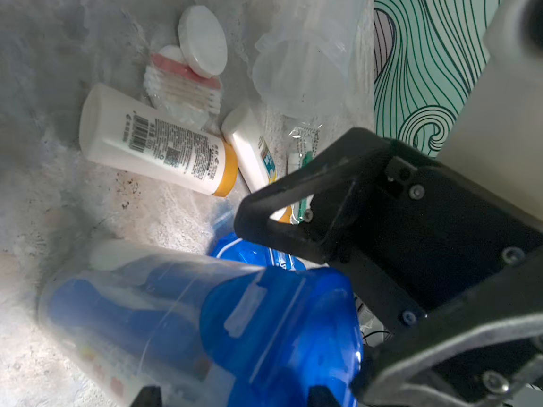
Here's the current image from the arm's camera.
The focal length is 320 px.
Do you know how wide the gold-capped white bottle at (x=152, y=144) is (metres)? Roughly 0.037 metres.
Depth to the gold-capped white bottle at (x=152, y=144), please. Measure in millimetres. Close to 190 millimetres.
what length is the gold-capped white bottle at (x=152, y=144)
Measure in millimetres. I make the gold-capped white bottle at (x=152, y=144) about 117 millimetres.
